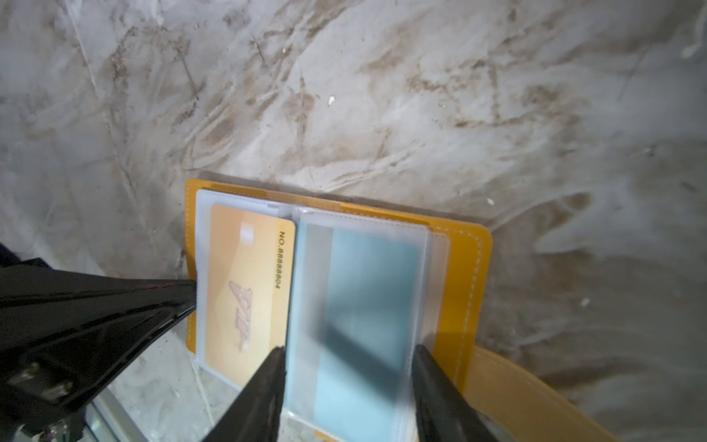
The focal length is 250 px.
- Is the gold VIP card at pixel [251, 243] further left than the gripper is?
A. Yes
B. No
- A
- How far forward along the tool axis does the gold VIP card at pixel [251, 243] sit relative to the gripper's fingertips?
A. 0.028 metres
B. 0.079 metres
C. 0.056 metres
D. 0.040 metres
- D
